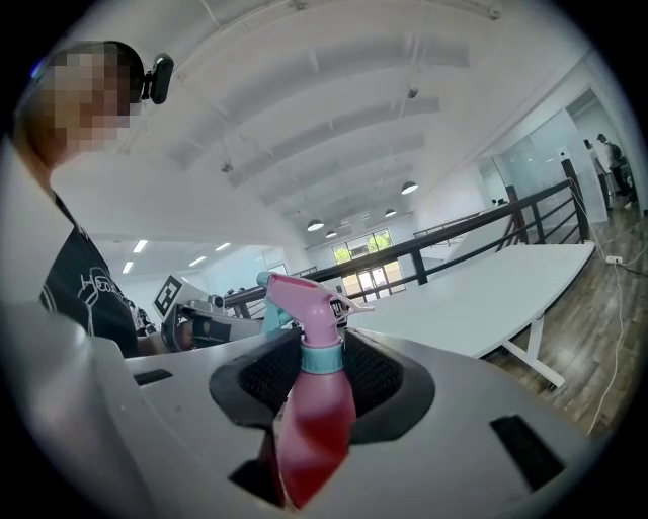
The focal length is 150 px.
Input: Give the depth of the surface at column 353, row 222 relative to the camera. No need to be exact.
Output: About 15 ft.
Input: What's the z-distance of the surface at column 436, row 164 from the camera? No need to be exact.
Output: About 8 ft.
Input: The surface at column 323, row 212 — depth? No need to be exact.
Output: About 14 ft.
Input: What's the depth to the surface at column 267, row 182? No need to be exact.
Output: About 9 ft.
